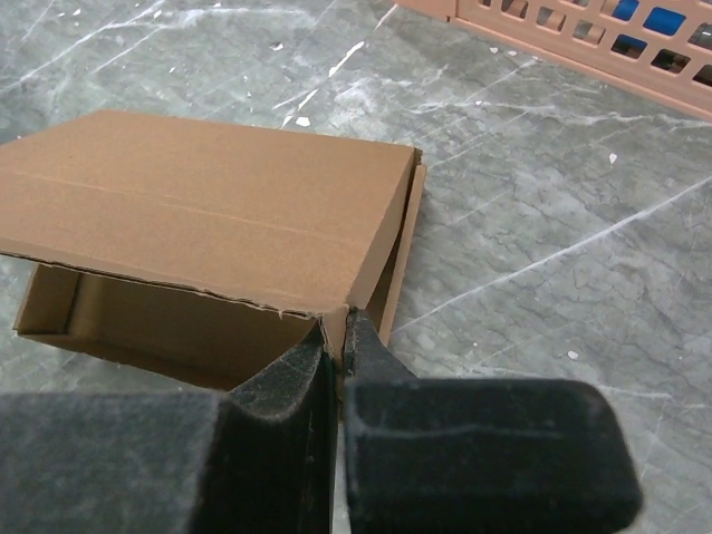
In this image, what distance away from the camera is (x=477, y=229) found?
23.8 cm

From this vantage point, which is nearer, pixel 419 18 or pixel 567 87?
pixel 567 87

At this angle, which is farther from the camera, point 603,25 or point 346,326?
point 603,25

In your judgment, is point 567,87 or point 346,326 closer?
point 346,326

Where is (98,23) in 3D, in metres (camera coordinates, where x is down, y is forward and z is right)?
(-0.177, 0.317, -0.187)

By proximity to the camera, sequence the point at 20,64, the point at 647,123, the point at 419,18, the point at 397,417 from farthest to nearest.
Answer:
1. the point at 20,64
2. the point at 419,18
3. the point at 647,123
4. the point at 397,417

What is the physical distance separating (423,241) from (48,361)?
0.788ft

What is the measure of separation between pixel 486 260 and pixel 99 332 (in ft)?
0.75

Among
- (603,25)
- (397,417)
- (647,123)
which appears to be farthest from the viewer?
(647,123)

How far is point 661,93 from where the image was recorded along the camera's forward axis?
0.745ft

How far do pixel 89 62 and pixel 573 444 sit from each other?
0.38 m

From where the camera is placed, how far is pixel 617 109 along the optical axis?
0.775 feet

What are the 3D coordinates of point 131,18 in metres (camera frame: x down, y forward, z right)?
(-0.178, 0.312, -0.161)

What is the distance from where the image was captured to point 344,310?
0.423ft

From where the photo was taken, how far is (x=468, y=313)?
0.756ft

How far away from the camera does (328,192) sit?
0.18 metres

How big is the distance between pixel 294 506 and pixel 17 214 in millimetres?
152

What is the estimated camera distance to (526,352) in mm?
221

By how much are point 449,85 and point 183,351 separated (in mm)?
219

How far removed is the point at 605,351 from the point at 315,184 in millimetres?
164

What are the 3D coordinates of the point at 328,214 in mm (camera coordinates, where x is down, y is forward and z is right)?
(-20, 166, -10)

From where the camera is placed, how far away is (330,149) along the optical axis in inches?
8.49

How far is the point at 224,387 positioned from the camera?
9.42 inches
